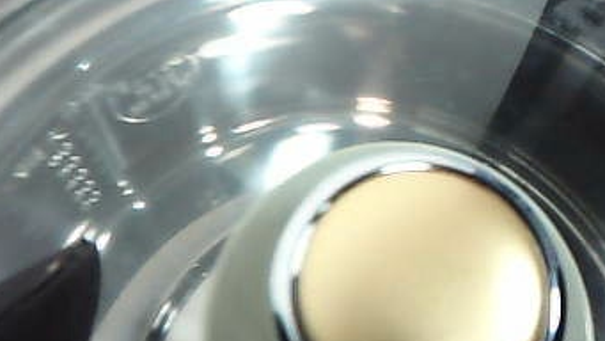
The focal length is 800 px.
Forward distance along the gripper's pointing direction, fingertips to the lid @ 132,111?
8.6 cm

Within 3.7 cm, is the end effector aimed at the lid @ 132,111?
no

